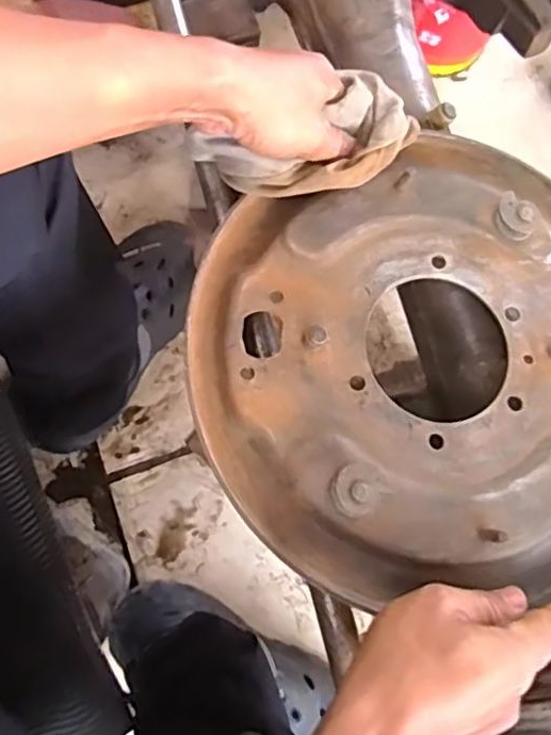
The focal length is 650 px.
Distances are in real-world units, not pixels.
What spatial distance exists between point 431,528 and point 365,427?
66mm

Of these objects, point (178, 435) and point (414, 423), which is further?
point (178, 435)

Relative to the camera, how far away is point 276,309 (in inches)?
15.90

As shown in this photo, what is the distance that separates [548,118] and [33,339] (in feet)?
2.307

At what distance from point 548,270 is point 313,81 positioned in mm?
200

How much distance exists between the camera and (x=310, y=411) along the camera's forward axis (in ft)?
1.303

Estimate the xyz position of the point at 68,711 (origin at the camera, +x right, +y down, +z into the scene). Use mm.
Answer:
(-148, 239, 505)

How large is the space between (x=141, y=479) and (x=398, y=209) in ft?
1.491

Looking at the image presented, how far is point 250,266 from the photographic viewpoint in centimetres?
41.0

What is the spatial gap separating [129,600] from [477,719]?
0.434 meters

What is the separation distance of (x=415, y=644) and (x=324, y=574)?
6.4cm

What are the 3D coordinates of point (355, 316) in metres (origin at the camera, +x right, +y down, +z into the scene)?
(0.050, -0.034, 0.408)

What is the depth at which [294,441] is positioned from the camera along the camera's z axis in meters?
0.392

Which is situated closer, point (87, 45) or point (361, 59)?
point (87, 45)

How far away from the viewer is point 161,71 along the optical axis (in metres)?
0.313

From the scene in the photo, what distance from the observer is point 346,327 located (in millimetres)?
406

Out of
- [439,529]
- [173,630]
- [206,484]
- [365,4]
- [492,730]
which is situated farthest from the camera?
[206,484]

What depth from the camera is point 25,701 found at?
49.2cm

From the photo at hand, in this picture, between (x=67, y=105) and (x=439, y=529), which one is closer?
(x=67, y=105)

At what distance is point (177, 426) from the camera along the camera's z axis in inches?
29.69

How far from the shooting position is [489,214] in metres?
0.432

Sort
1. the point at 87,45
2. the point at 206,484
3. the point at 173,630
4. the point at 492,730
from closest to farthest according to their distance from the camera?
the point at 87,45 → the point at 492,730 → the point at 173,630 → the point at 206,484

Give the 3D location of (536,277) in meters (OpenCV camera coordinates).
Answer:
(0.172, -0.061, 0.427)
